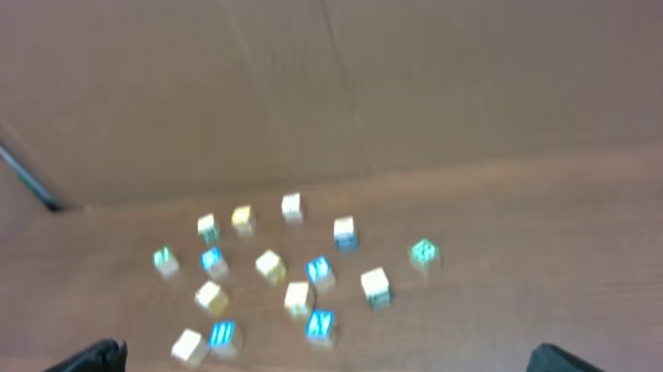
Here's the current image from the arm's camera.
I want to know how far the blue H-marked wooden cube at (225, 334) is from the camera. Report lengths in cm. Answer: About 50.5 centimetres.
Measure the straight-line distance from the blue-faced cube at (319, 268) to the pale line-marked cube at (189, 347). Report lengths in cm. Answer: About 19.3 centimetres.
The blue H-marked wooden cube at (225, 334) width? Report lengths in cm. Answer: About 4.0 centimetres.
